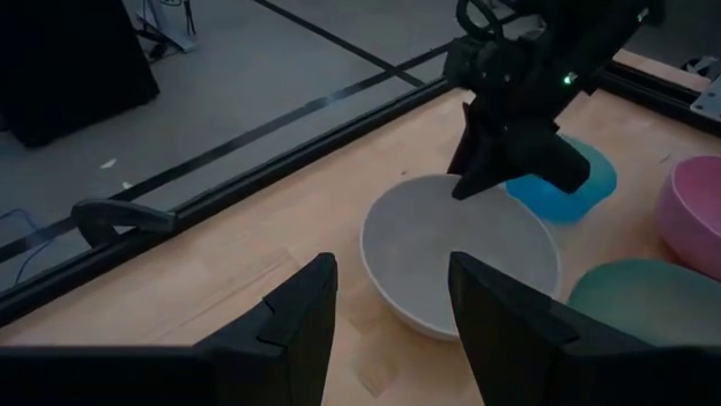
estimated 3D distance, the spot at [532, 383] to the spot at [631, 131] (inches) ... 24.7
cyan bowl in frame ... YES
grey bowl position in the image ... [418, 243]
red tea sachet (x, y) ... Not in this picture
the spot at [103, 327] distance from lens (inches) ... 13.0
